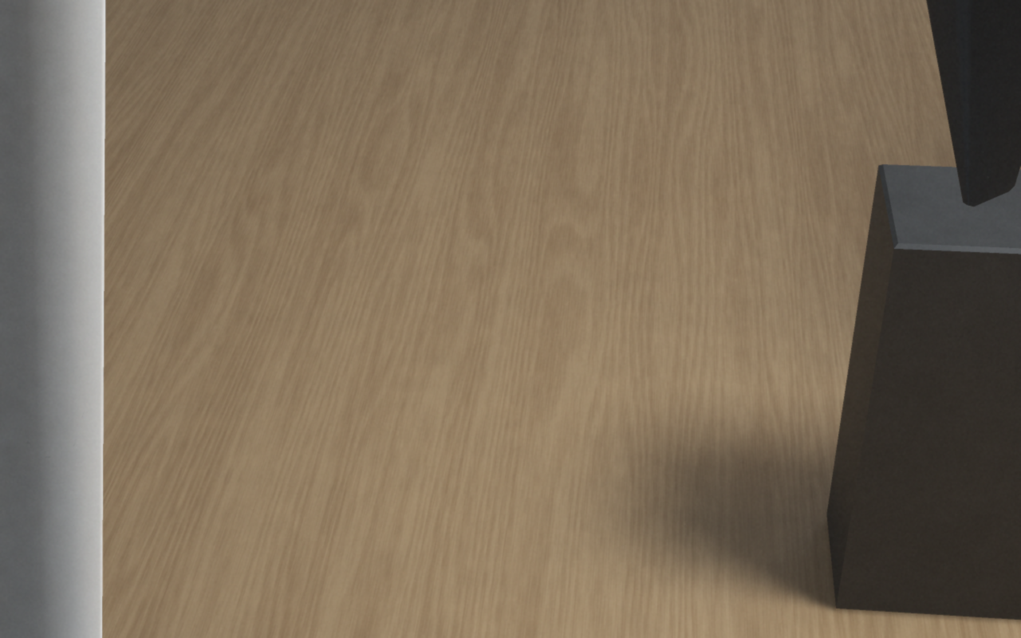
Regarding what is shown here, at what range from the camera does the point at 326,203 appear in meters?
2.593

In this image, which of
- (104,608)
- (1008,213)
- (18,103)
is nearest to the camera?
(18,103)

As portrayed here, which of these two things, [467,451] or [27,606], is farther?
[467,451]

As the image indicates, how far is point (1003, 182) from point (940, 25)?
0.054m

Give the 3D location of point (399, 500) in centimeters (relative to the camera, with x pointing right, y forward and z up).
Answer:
(-14.5, 199.9, -23.7)

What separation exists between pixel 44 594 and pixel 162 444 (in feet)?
5.963

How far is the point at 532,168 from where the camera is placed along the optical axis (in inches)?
105.43

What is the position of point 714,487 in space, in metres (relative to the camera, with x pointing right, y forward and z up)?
(0.268, 2.011, -0.222)

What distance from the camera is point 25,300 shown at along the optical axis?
0.278 meters

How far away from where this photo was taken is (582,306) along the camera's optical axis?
7.687 feet

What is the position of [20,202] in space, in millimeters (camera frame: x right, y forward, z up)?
(-85, 267, 20)

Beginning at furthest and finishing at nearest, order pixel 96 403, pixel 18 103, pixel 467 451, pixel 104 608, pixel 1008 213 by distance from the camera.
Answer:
pixel 467 451 > pixel 104 608 > pixel 1008 213 > pixel 96 403 > pixel 18 103

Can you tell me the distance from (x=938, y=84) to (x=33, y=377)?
2.808m

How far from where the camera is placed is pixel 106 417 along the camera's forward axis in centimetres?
214.4

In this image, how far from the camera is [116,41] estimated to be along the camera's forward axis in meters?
3.106

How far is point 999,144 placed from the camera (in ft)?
1.283

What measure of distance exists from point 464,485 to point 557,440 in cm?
15.2

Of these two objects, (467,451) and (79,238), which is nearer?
(79,238)

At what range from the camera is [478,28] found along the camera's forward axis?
3134 millimetres

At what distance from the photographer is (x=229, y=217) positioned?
2563mm

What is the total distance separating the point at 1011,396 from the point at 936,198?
227mm

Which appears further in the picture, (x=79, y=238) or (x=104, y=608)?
(x=104, y=608)

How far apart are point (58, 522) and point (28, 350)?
0.152 ft
